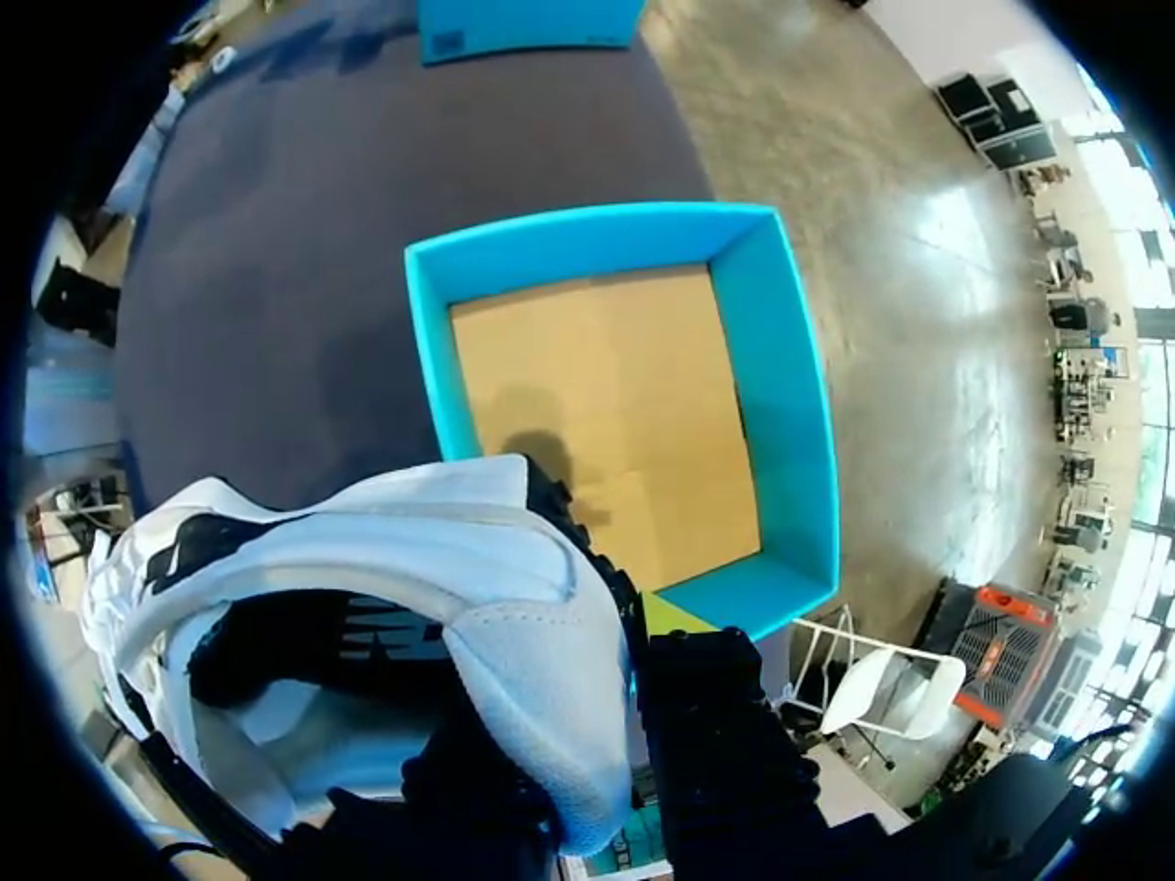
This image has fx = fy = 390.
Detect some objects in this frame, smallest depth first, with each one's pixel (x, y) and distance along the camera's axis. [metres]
- blue open box: [775, 364]; 0.341 m
- white folding chair: [867, 659]; 1.100 m

